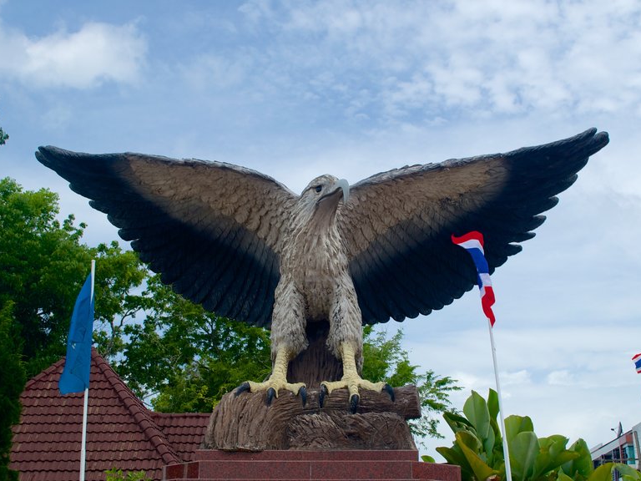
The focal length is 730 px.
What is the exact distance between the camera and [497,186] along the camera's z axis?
22.5 feet

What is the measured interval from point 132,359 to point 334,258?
1504cm

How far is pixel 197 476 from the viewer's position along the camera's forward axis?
537 centimetres

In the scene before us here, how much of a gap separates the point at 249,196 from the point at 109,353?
565 inches

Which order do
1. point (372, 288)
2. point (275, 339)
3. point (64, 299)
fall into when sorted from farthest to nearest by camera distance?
point (64, 299) → point (372, 288) → point (275, 339)

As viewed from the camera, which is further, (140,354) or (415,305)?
(140,354)

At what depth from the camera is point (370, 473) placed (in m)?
5.27

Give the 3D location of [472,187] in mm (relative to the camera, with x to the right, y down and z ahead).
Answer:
(1420, -494, 6823)

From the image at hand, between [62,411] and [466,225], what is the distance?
25.5 ft

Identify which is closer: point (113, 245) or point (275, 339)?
point (275, 339)

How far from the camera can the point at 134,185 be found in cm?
678

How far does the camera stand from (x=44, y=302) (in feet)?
61.0

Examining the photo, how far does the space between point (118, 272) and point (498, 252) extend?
14.8 m

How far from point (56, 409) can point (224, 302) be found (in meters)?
5.80

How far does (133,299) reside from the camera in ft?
67.1

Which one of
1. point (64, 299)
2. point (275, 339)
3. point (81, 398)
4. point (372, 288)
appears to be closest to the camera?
point (275, 339)

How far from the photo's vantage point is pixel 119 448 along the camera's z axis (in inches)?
442

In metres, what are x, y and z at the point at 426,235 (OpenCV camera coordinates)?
(1.03, -0.04, 7.14)

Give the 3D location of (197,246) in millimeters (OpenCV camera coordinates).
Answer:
(-1212, 62, 7246)

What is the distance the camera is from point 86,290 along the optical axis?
9445 mm

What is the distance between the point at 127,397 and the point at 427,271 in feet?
21.7

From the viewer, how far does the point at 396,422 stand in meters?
5.57
